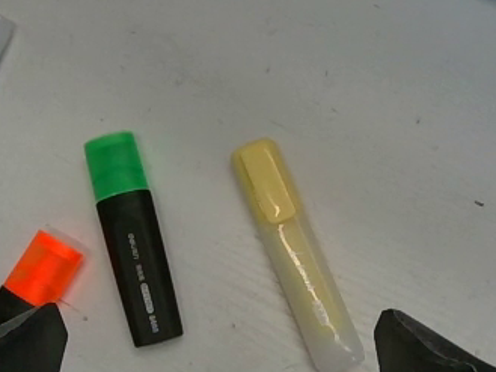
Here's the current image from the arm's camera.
Q: How wide is the yellow highlighter where the fingers would close on it?
A: 38mm
B: 23mm
A: B
Q: What length does the yellow highlighter have?
A: 60mm
B: 31mm
C: 116mm
D: 16mm
A: C
Q: What depth does the camera see the yellow highlighter at?
A: 187mm
B: 271mm
C: 130mm
A: B
